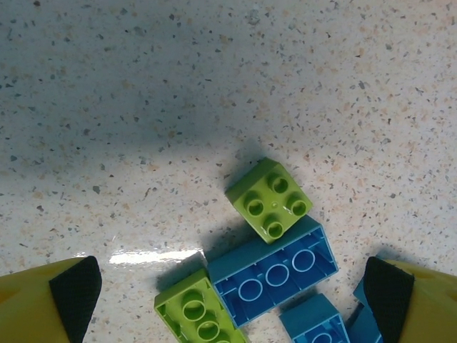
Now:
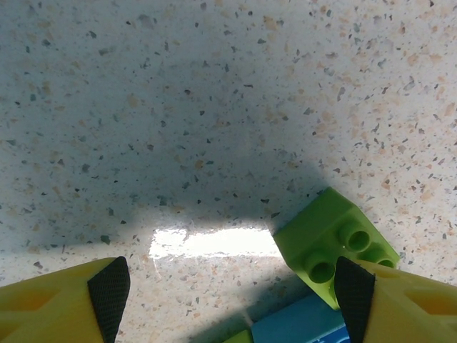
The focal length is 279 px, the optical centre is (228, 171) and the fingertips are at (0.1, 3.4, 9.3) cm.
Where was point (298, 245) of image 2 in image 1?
[241, 193]
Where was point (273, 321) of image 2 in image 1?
[223, 259]
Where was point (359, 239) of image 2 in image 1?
[281, 185]
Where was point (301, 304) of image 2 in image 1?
[246, 246]
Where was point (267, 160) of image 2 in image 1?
[220, 134]
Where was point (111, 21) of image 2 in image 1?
[115, 28]
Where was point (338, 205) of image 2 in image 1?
[269, 165]
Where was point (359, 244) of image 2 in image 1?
[282, 190]
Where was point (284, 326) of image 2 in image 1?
[232, 260]
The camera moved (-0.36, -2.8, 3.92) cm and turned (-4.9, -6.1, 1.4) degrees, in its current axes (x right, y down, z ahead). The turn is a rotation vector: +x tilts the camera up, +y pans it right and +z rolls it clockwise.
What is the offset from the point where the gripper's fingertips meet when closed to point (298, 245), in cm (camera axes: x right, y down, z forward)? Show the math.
Match in image 1: (241, 193)
Lens distortion: small
Without the rotation = (241, 193) rotated by (4.9, 6.1, -1.4) degrees = (271, 168)
Shift in y = 168 - 245 = -77 px
Pixels from centre = 168 - 171 = -3 px
Depth = (focal length · move down - pixels from centre · move ahead) / shift = (279 · (-2.8) - (-3) · 3.92) / (-77) = (-781.2 - (-11.76)) / (-77) = -769.44 / (-77) = 10.0 cm
Right of the camera = (x - centre x) · depth / focal length = (298 - 228) · 10.0 / 279 = 2.5 cm
Down from the camera = (y - centre y) · depth / focal length = (245 - 171) · 10.0 / 279 = 2.7 cm
Offset = (right, down, depth) - fingertips = (2.5, 2.7, 10.0) - (0.1, 3.4, 9.3) = (2.4, -0.7, 0.7) cm
Between the fingers? maybe
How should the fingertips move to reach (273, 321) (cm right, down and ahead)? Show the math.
Match in image 1: (223, 259)
Lens distortion: small
Without the rotation = (223, 259) rotated by (4.9, 6.1, -1.4) degrees = (254, 233)
Shift in y = 233 - 321 = -88 px
Pixels from centre = 233 - 171 = 62 px
Depth = (focal length · move down - pixels from centre · move ahead) / shift = (279 · (-2.8) - 62 · 3.92) / (-88) = (-781.2 - 243.04) / (-88) = -1024.24 / (-88) = 11.6 cm
Right of the camera = (x - centre x) · depth / focal length = (273 - 228) · 11.6 / 279 = 1.9 cm
Down from the camera = (y - centre y) · depth / focal length = (321 - 171) · 11.6 / 279 = 6.2 cm
Offset = (right, down, depth) - fingertips = (1.9, 6.2, 11.6) - (0.1, 3.4, 9.3) = (1.8, 2.8, 2.3) cm
Between the fingers? no
